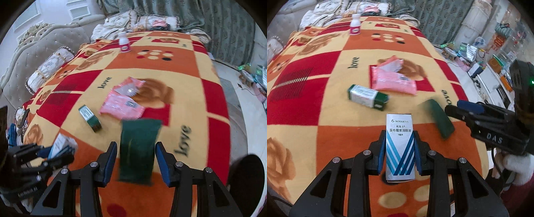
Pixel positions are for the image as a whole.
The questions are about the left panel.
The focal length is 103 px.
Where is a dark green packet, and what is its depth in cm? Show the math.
Pixel: (138, 148)
Endpoints: (119, 149), (154, 152)
Size in the image = √((154 - 119)² + (152 - 149)²) = 35 px
Real size ≈ 3.7 cm
Depth = focal length × real size / size in the image = 103 × 3.7 / 35 = 10.9 cm
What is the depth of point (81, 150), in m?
0.18
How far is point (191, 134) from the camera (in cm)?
16.2
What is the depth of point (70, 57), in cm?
83.4
